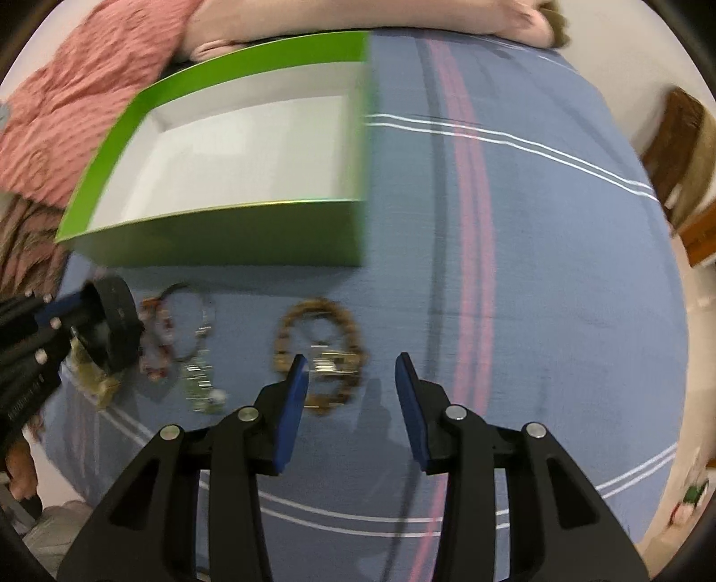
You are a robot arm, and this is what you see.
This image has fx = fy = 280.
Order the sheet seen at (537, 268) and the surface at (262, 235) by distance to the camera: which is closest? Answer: the surface at (262, 235)
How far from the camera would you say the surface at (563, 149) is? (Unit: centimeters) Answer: 20.3 cm
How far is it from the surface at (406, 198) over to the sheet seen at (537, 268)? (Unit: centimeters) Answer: 11.4 cm
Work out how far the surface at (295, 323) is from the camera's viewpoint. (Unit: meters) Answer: 0.175 m
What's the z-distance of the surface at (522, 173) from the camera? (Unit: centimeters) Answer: 19.7 cm
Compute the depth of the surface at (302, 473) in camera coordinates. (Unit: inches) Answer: 5.8 in
